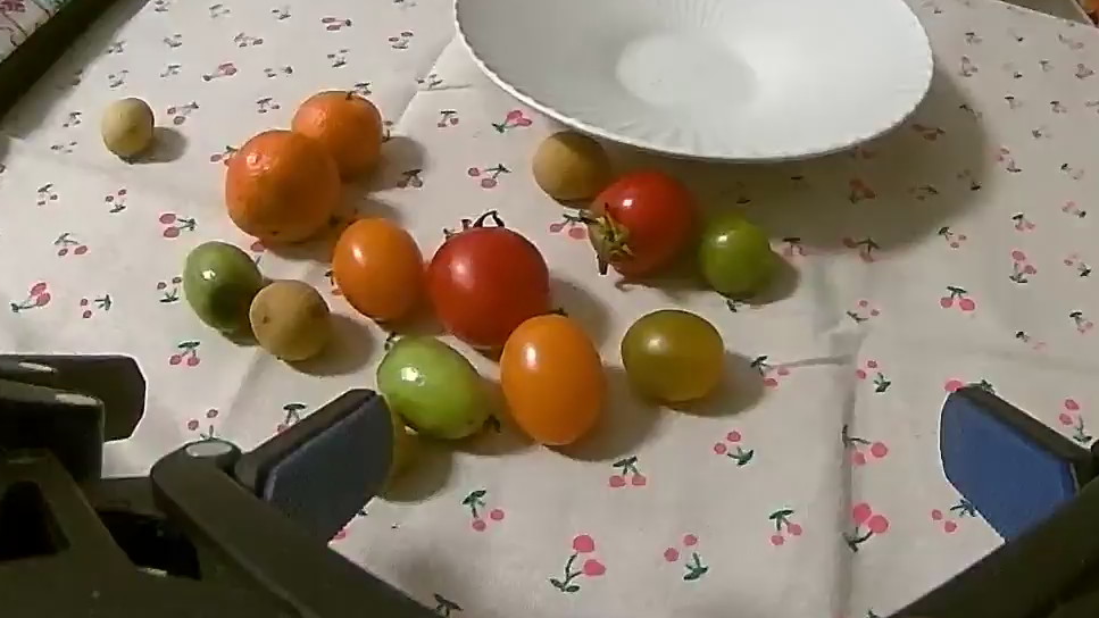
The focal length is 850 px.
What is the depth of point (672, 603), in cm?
21.0
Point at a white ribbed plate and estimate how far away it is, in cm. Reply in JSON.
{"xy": [675, 34], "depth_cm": 41.3}
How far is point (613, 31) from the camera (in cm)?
40.1
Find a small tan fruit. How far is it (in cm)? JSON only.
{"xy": [290, 317], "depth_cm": 24.3}
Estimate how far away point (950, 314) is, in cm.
30.4
